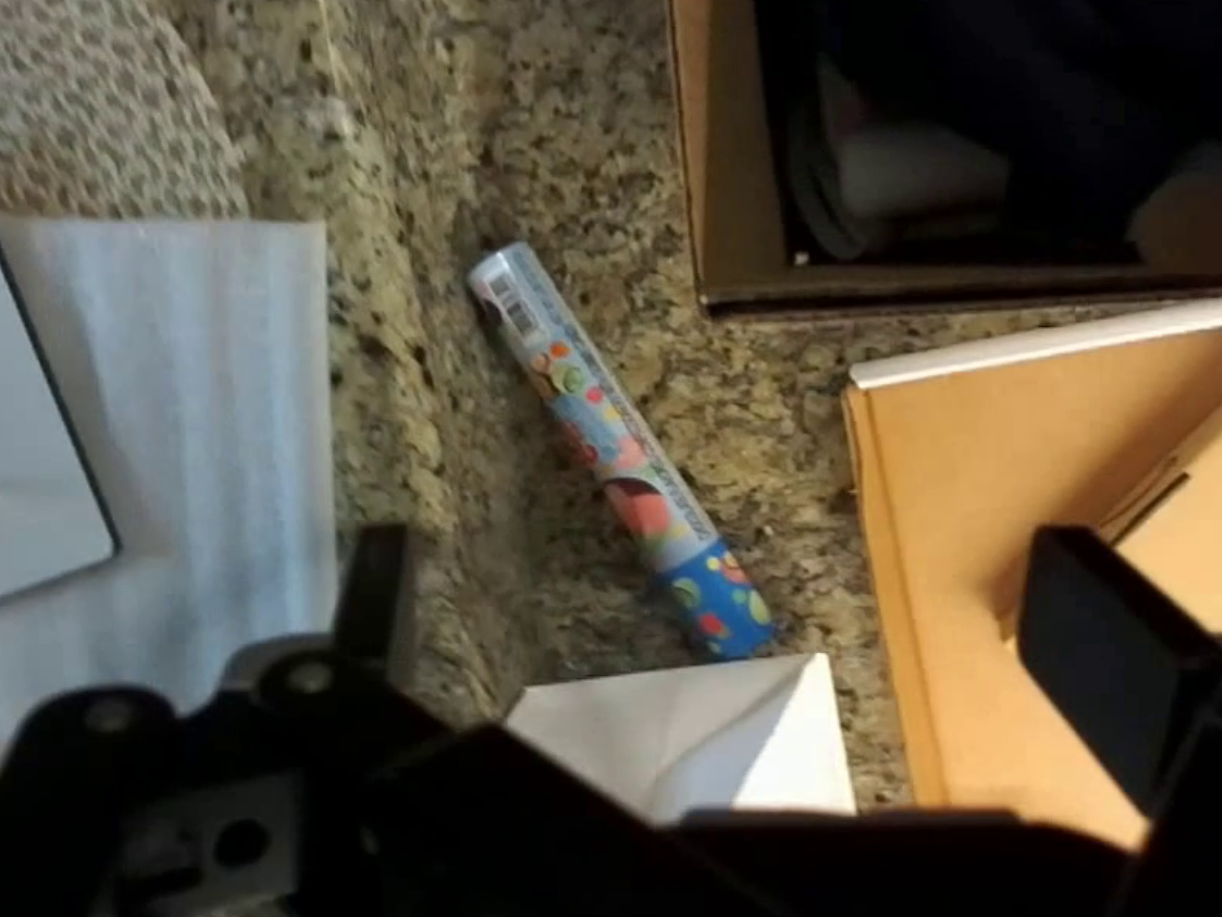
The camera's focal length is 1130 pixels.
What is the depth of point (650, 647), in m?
0.575
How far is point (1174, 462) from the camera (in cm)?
47.0
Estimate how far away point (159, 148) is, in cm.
49.0
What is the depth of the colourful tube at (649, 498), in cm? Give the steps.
Actual size ≈ 23.0 cm
Edge pixels: (488, 255), (753, 656)
Size in pixels = √((753 - 488)² + (656 - 255)²) = 481 px
Depth = focal length × actual size / size in pixels = 1130 × 23.0 / 481 = 54.0 cm
